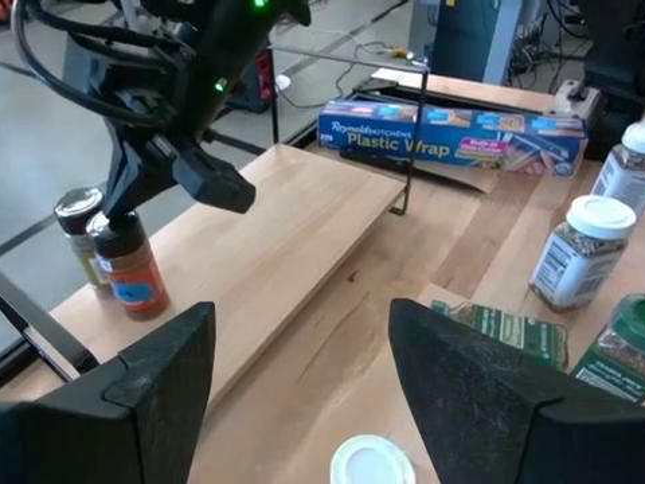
(1) depth of the black lid at (77, 207)
Tell me briefly.
Solution: 37.1 cm.
(2) depth of the white-lidded jar at (587, 241)
Tell me briefly.
Solution: 36.4 cm.
(3) What's the grasp width for the white-lidded jar at (587, 241)? Tell me briefly.
Solution: Probably around 6.1 cm.
(4) How long is the white-lidded jar at (587, 241) at its longest point? Tell me briefly.
Solution: About 11.0 cm, I think.
